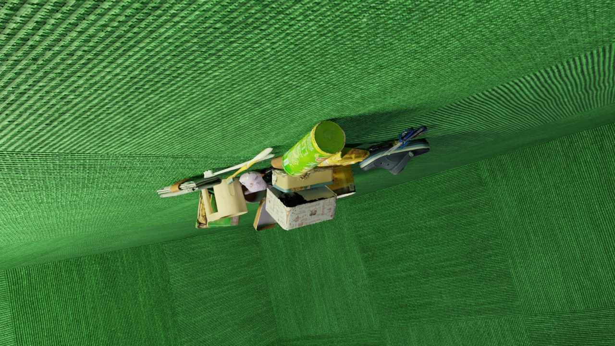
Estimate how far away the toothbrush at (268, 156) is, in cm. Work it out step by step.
Edges: (204, 175), (274, 156)
Actual size across the line of sight ≈ 17.5 cm
Apparent size = √((274 − 204)² + (175 − 156)²) = 73 px
Focal length ≈ 440 px
Distance = focal length × actual size ÷ apparent size = 440 × 17.5 ÷ 73 = 105.5 cm
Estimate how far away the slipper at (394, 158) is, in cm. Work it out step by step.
Edges: (364, 159), (428, 151)
Actual size across the line of sight ≈ 20.5 cm
Apparent size = √((428 − 364)² + (159 − 151)²) = 64 px
Distance = focal length × actual size ÷ apparent size = 440 × 20.5 ÷ 64 = 140.9 cm
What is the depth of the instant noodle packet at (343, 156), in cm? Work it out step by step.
Edges: (317, 165), (369, 153)
Actual size across the line of sight ≈ 14.8 cm
Apparent size = √((369 − 317)² + (165 − 153)²) = 53 px
Distance = focal length × actual size ÷ apparent size = 440 × 14.8 ÷ 53 = 122.9 cm
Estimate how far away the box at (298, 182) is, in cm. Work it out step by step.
Edges: (271, 181), (333, 178)
Actual size across the line of sight ≈ 17.7 cm
Apparent size = √((333 − 271)² + (181 − 178)²) = 62 px
Distance = focal length × actual size ÷ apparent size = 440 × 17.7 ÷ 62 = 125.6 cm
